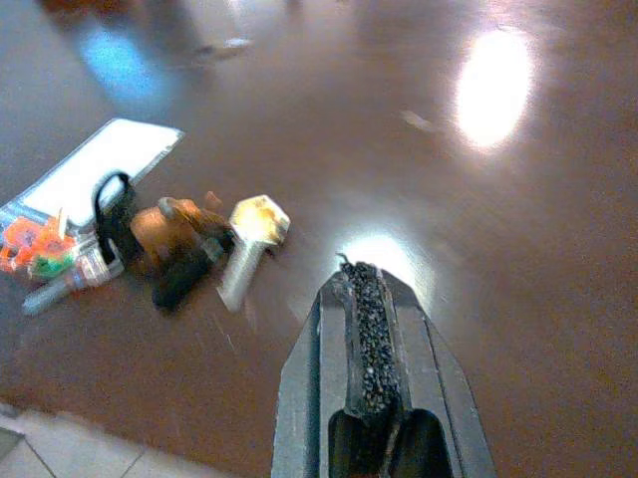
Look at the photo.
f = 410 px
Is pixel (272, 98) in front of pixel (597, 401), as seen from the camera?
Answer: no
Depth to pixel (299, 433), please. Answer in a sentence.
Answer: Pixel (299, 433) sits 0.063 m from the camera.
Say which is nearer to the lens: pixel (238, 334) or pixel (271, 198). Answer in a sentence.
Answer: Measured from the camera, the closer of pixel (238, 334) and pixel (271, 198) is pixel (238, 334).
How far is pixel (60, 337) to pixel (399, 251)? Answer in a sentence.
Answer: The vector from pixel (60, 337) to pixel (399, 251) has a length of 0.143 m.
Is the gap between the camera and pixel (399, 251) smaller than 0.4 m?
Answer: yes
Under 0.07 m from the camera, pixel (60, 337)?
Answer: no
